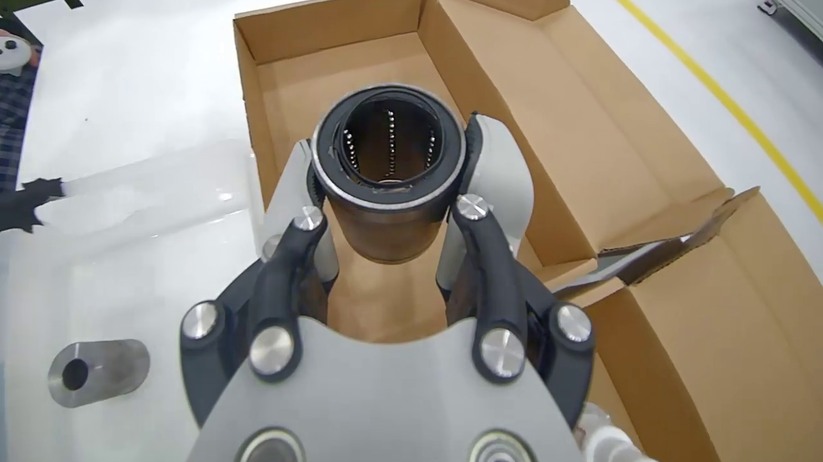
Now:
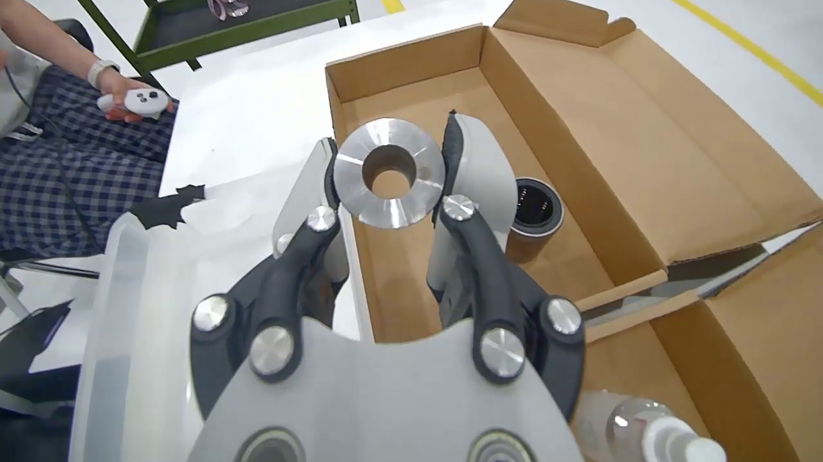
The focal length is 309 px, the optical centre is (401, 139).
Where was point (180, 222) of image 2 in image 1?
[36, 224]
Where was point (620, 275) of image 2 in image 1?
[548, 256]
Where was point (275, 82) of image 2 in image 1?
[169, 33]
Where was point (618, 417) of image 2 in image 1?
hidden
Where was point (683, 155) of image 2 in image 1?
[607, 136]
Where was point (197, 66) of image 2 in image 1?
[76, 4]
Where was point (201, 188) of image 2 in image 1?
[56, 183]
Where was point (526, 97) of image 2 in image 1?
[467, 71]
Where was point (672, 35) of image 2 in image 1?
[591, 13]
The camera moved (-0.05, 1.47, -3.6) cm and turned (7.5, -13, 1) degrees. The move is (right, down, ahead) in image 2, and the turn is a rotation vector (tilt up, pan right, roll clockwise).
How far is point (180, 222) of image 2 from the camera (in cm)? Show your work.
Match in image 1: (36, 224)
Lens distortion: too large to triangulate
Estimated depth: about 26.8 cm
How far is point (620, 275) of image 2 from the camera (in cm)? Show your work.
Match in image 1: (548, 256)
Lens distortion: too large to triangulate
Estimated depth: about 24.5 cm
